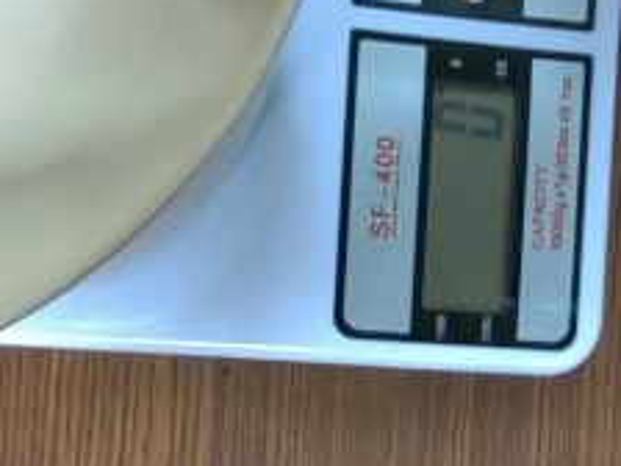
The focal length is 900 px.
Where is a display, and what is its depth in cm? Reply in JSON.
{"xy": [469, 104], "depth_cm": 20.2}
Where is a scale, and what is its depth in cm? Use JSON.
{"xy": [383, 228], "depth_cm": 20.1}
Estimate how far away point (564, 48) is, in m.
0.205
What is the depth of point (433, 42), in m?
0.201
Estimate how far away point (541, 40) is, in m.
0.204
